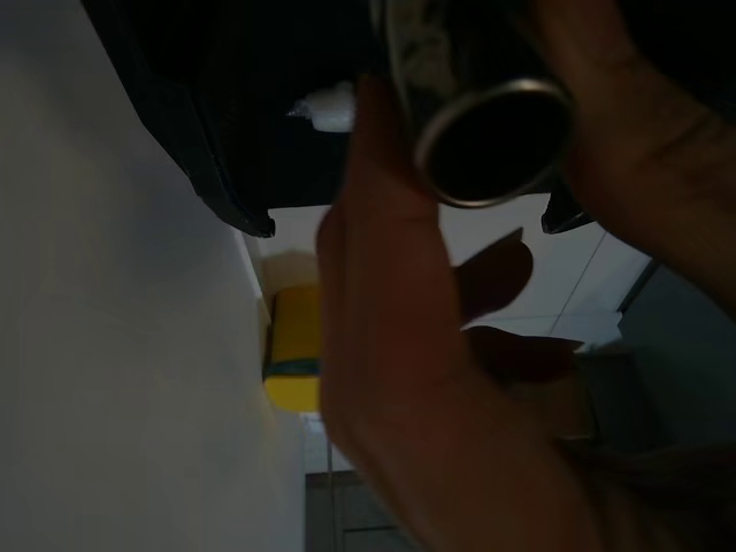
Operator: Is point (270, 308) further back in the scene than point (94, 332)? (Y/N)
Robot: Y
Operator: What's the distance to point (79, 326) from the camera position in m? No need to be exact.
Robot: Somewhere near 0.40 meters.
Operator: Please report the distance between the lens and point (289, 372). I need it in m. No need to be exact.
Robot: Close to 1.03 meters.
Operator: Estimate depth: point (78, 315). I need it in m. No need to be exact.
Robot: 0.40 meters.
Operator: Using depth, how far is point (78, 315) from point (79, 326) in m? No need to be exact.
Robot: Close to 0.01 meters.
